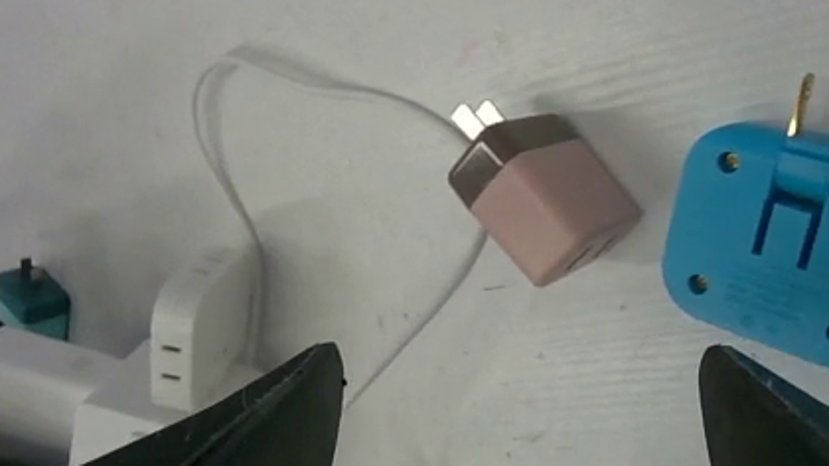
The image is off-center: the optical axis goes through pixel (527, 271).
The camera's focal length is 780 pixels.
**Give the coordinates of the narrow white socket adapter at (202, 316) relative to where the fingertips meet when the gripper is closed, in mm, camera axes x right, y up, z backward.**
(-124, 0, -150)

**where is the blue plug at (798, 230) relative to the camera? answer as x, y, z in mm, using x right, y up, z backward.**
(70, 11, -199)

